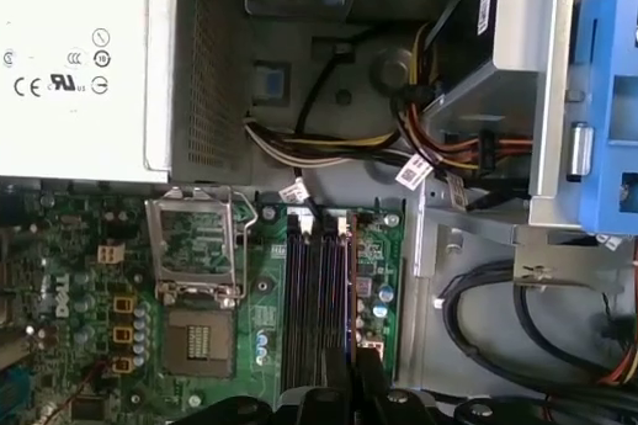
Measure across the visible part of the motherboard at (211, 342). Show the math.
Real size ≈ 22.3 cm
Edges: (28, 344), (395, 342)
Size in the image = sqrt((395 - 28)^2 + (344 - 342)^2) = 367 px
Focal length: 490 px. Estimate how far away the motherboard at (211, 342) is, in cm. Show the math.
Distance from the camera = focal length * real size / size in the image = 490 * 22.3 / 367 = 29.8 cm
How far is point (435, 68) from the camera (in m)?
0.230
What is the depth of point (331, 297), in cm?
28.3
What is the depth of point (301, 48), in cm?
28.7
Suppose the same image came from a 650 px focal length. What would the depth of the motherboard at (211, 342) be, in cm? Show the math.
Distance from the camera = focal length * real size / size in the image = 650 * 22.3 / 367 = 39.5 cm
